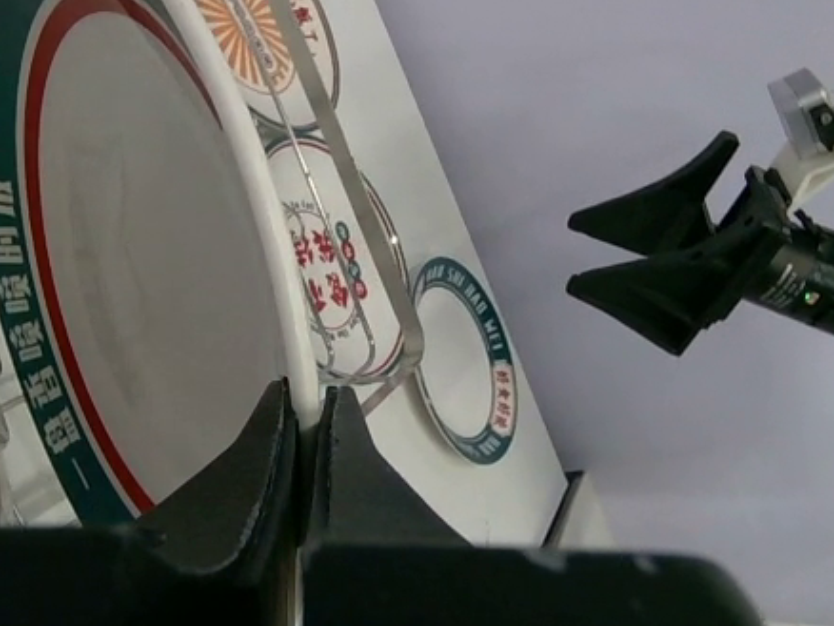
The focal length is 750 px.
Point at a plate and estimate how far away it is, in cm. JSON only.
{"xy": [469, 381], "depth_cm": 72.4}
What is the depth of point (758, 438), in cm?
81.3
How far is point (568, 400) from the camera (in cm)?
89.9
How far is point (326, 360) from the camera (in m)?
0.548
